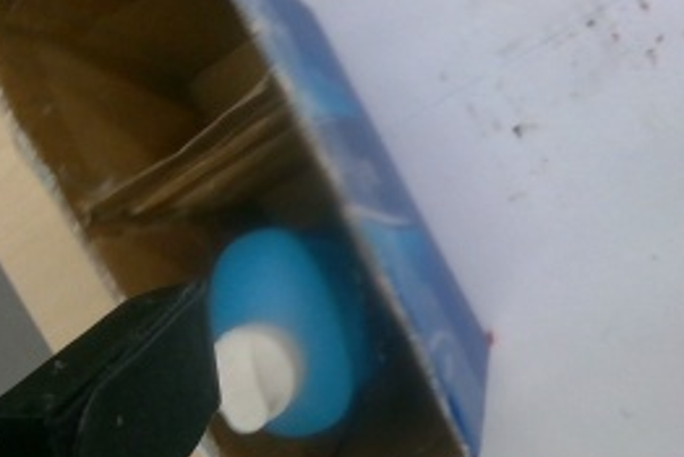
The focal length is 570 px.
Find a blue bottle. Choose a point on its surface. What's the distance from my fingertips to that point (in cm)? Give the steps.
Where the fingertips would meet: at (461, 302), depth ≈ 11.4 cm
Blue bottle: at (283, 343), depth ≈ 19.5 cm
Forward = object depth - fingertip depth = 19.5 - 11.4 = 8.1 cm
Right of the fingertips ≈ -5.4 cm
Down from the fingertips ≈ 2.0 cm
Straight-line distance = √(forward² + right² + down²) = √(8.1² + (-5.4)² + 2.0²) = 9.9 cm
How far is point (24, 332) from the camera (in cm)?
118.4
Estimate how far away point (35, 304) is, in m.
0.436
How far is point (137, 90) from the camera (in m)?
0.311
